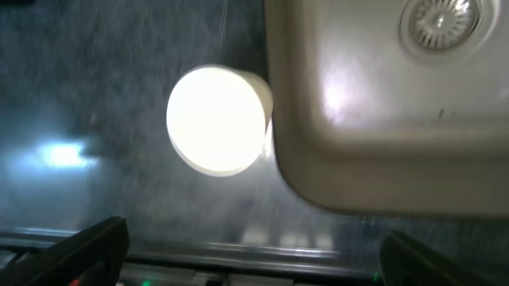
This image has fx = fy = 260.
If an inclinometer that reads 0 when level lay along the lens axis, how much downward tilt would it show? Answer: 68°.
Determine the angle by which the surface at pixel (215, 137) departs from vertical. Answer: 88°.
